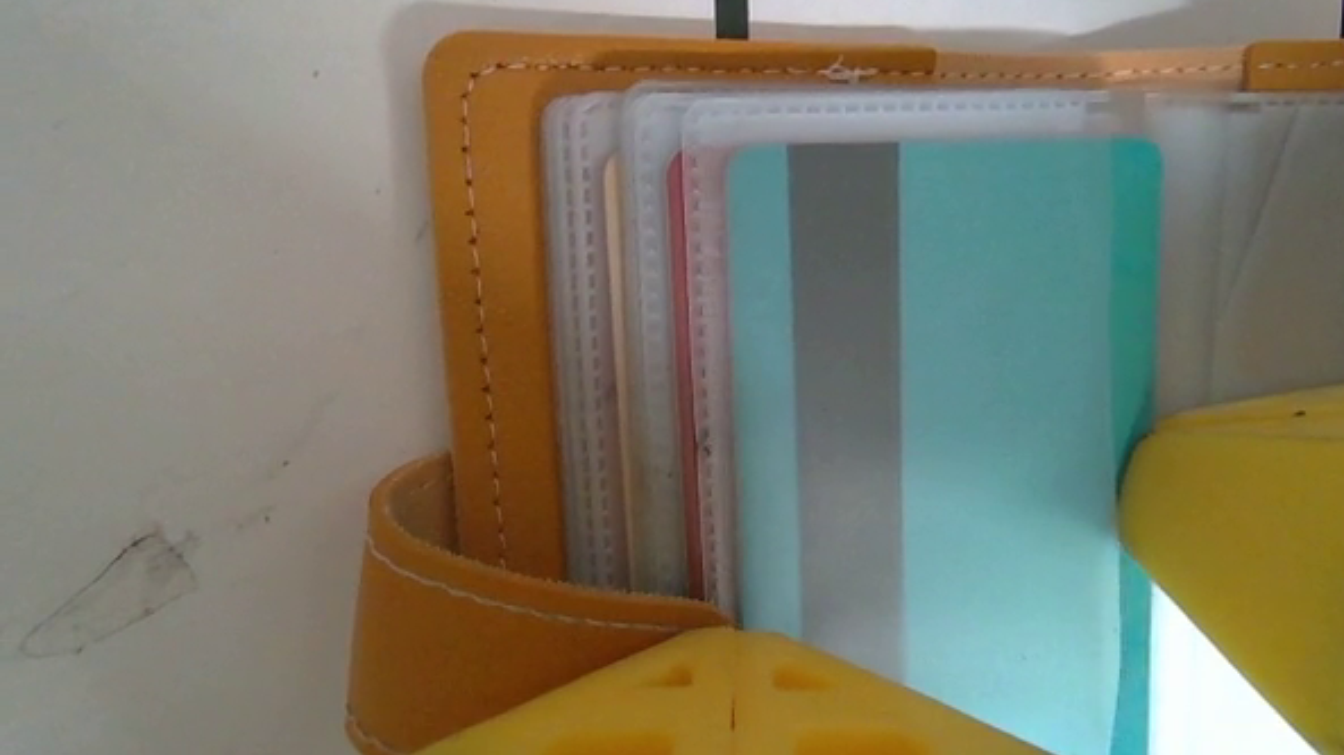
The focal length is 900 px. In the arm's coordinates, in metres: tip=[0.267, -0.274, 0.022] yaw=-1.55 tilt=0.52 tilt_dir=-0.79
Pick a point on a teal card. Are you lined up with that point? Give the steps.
Teal card: at (998, 434)
Spot straight below the gripper: (689, 623)
Gap right in the image ≈ 0.030 m
Gap up in the image ≈ 0.023 m
Image right, in the arm's axes = (cos(yaw), sin(yaw)) = (cos(-1.55), sin(-1.55)) = (0.021, -1.000)
Image up, in the arm's axes = (-sin(yaw), cos(yaw)) = (1.000, 0.021)
Move = gap right * image right + gap up * image up = 0.030 * (0.021, -1.000) + 0.023 * (1.000, 0.021) = (0.024, -0.030) m
Goal = tip + move = (0.267, -0.274) + (0.024, -0.030) = (0.291, -0.304) m
Distance to move = sqrt(0.024^2 + (-0.030)^2) = 0.038 m
Lined up (within 0.02 m)? 0.038 >= 0.02, so no
